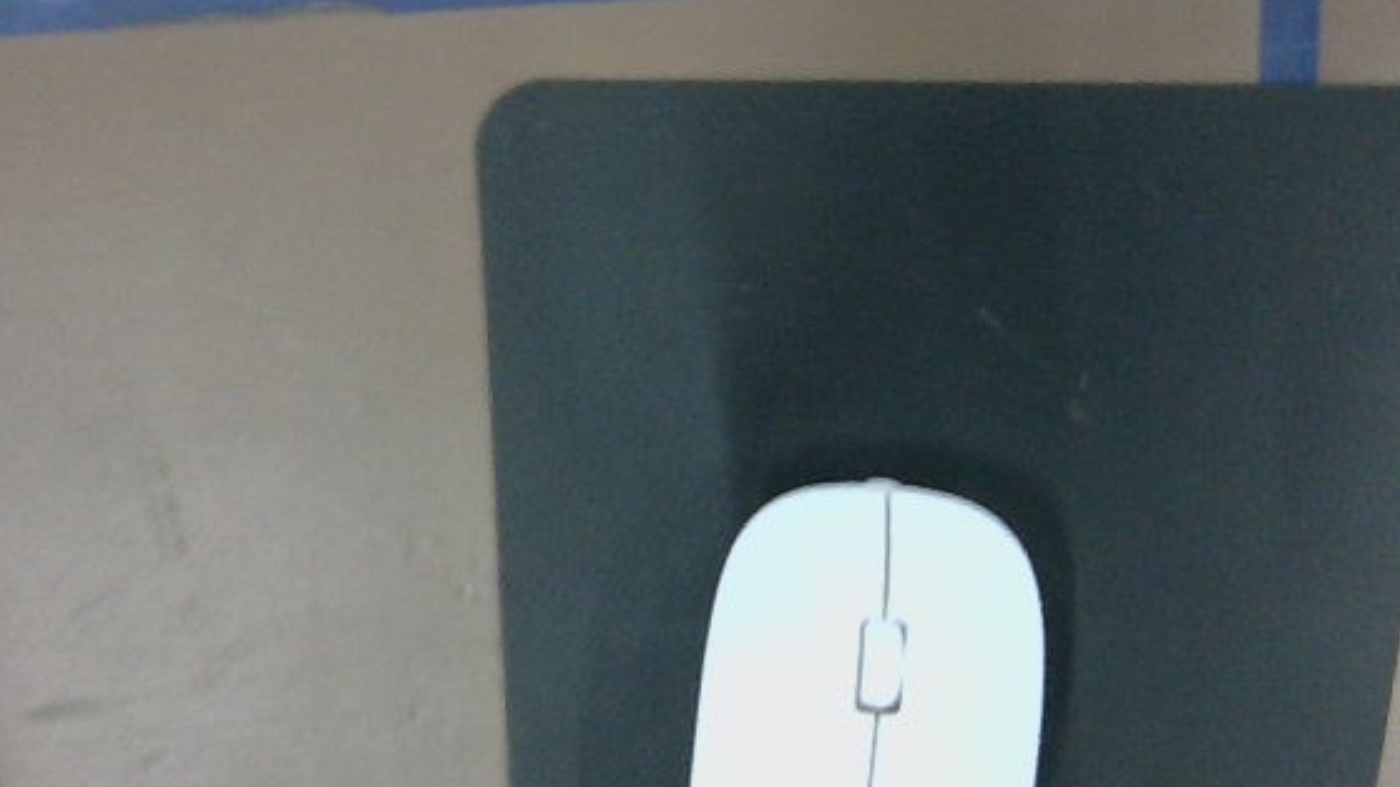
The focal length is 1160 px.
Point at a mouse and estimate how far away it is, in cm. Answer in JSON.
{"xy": [868, 735], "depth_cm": 18.8}
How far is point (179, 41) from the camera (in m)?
0.179
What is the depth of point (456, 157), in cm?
18.5
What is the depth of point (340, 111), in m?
0.183
